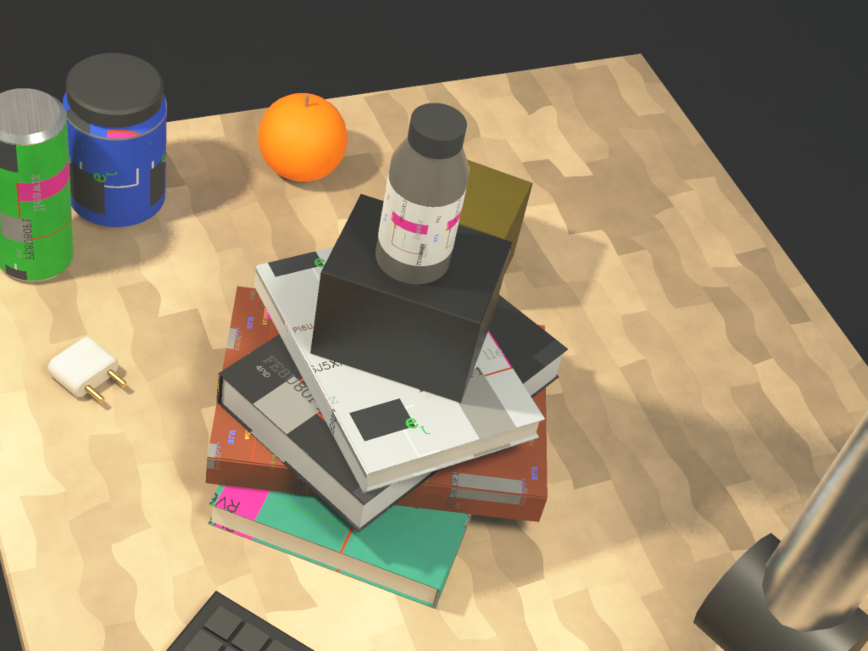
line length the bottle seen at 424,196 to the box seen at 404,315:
8.3 cm
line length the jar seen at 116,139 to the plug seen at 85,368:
15.9 cm
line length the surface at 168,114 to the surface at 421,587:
153.4 cm
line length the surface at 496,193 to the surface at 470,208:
2.5 cm
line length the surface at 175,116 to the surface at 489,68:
54.0 cm
